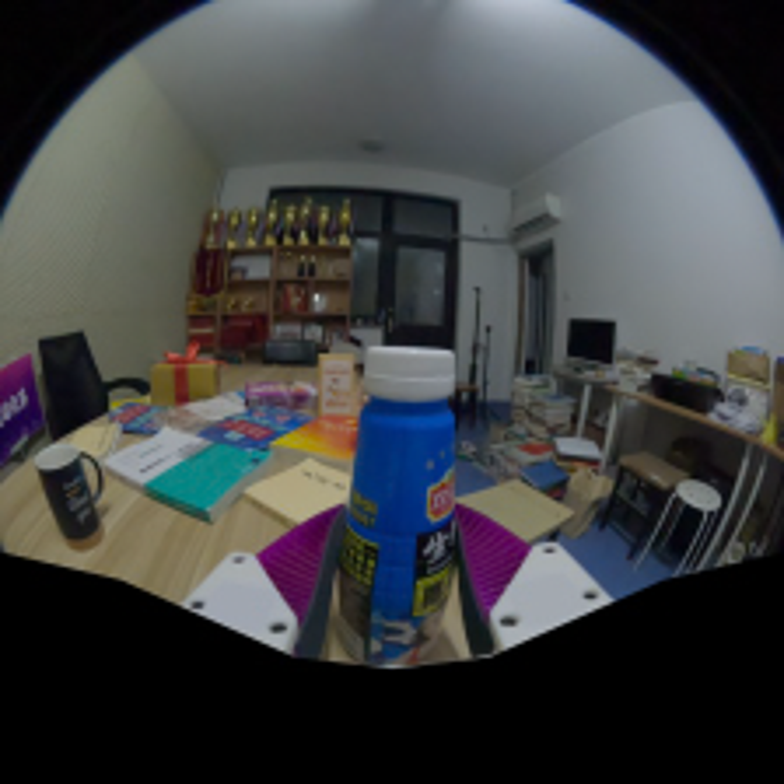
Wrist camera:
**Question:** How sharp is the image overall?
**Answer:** It is rather soft and low in resolution, so small text is hard to read.

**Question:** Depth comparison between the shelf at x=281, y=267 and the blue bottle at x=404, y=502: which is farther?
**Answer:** The shelf

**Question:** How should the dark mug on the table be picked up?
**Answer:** Grasp it by its handle or around its body and keep it upright in case there is liquid inside.

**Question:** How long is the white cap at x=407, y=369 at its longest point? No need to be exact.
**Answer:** 33 millimeters

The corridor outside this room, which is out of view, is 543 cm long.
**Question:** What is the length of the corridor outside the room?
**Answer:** 543 cm

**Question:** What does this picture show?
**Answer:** A gripper with purple fingers is around a blue bottle with a white lid at a wooden table strewn with books, in a cluttered room with trophies on a bookcase.

